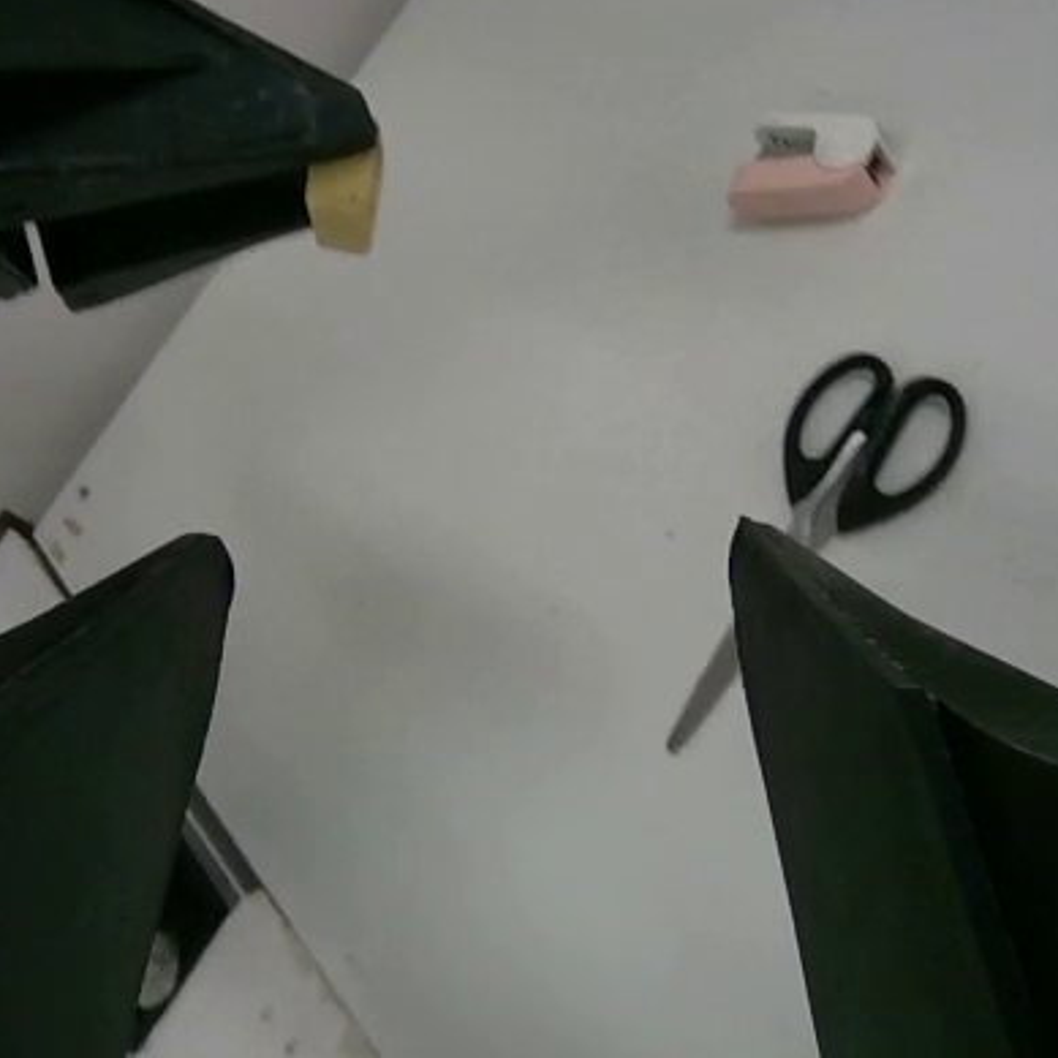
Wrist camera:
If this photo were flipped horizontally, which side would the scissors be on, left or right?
left

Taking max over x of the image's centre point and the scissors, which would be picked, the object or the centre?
the object

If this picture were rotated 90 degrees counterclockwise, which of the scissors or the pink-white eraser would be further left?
the pink-white eraser

